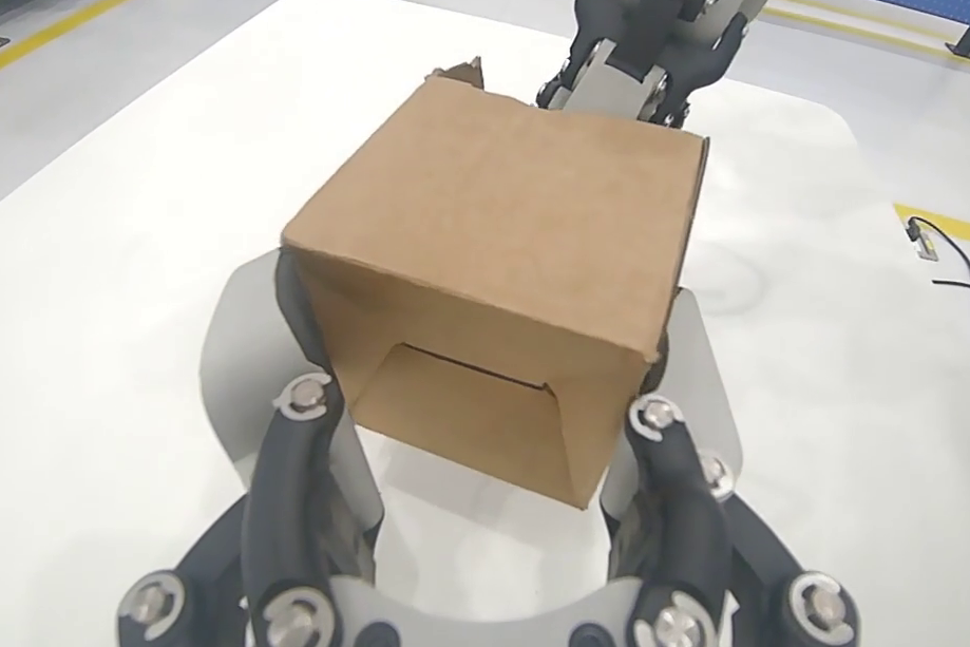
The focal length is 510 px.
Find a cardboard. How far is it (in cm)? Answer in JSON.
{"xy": [491, 259], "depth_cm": 10.0}
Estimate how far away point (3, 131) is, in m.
1.29
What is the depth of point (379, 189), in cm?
11.2
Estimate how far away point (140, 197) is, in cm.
30.0
